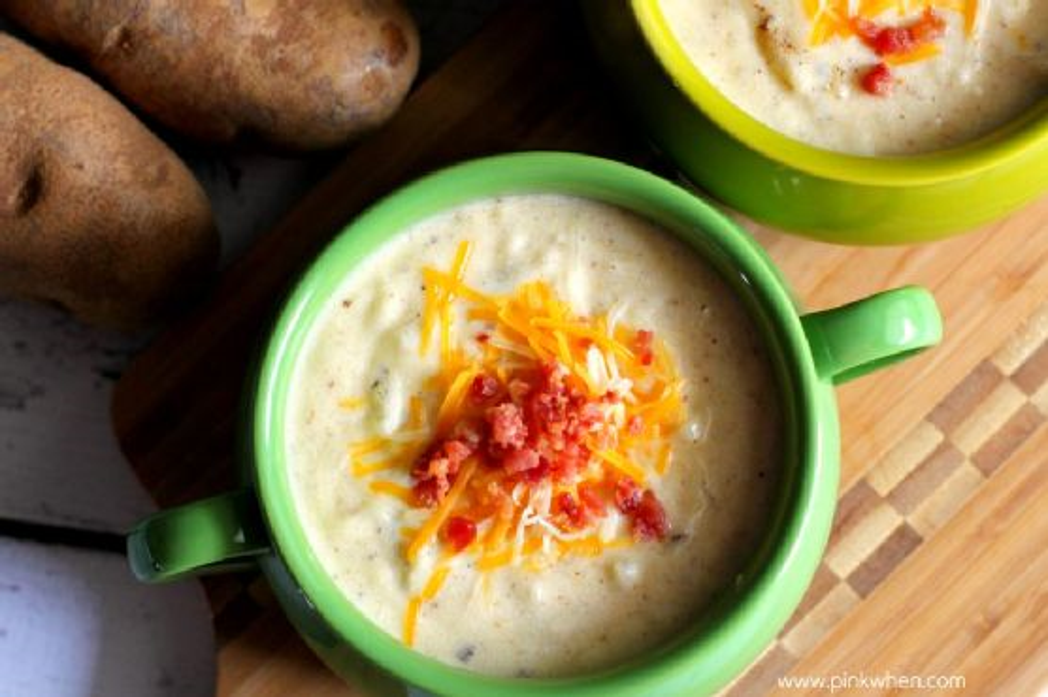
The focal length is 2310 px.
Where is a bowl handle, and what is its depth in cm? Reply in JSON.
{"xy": [198, 537], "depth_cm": 51.3}
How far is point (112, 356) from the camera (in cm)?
64.3
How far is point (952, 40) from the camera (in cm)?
55.4
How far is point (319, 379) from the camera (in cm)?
53.6
